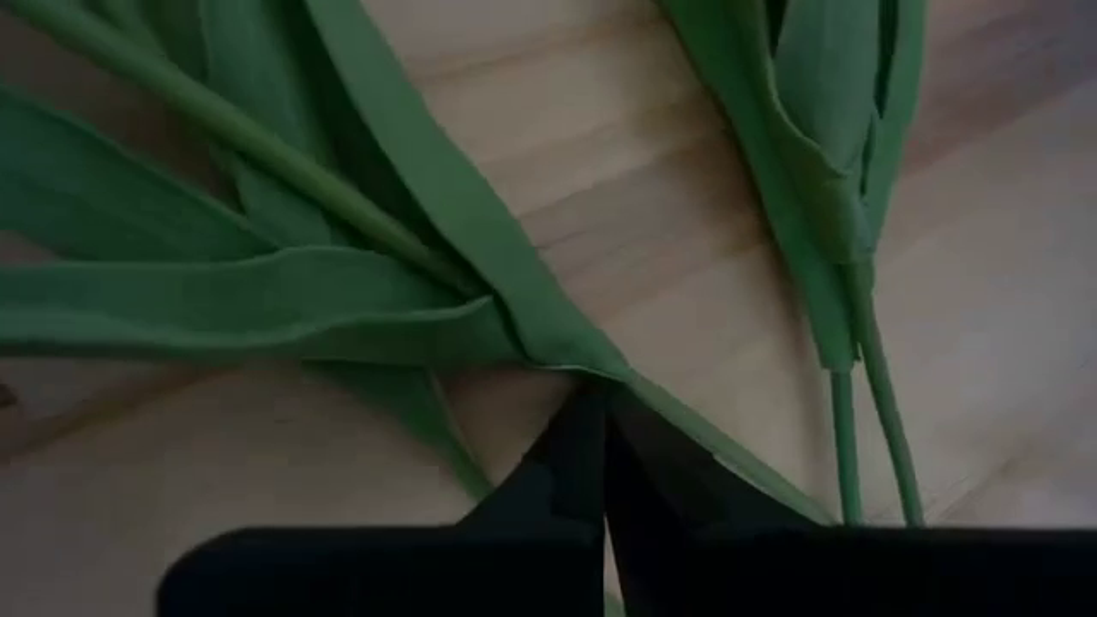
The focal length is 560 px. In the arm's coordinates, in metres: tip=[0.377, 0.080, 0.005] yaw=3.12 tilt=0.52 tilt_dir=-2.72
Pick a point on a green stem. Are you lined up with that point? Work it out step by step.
Green stem: at (77, 28)
Spot straight below the gripper: (588, 402)
Gap right in the image ≈ -0.077 m
Gap up in the image ≈ 0.060 m
Image right, in the arm's axes = (cos(yaw), sin(yaw)) = (cos(3.12), sin(3.12)) = (-1.000, 0.022)
Image up, in the arm's axes = (-sin(yaw), cos(yaw)) = (-0.022, -1.000)
Move = gap right × image right + gap up × image up = -0.077 × (-1.000, 0.022) + 0.060 × (-0.022, -1.000) = (0.076, -0.062) m
Target = tip + move = (0.377, 0.080) + (0.076, -0.062) = (0.453, 0.018) m
Length of the move = √(0.076² + (-0.062)²) = 0.098 m
Lined up (within 0.02 m)? 0.098 ≥ 0.02, so no
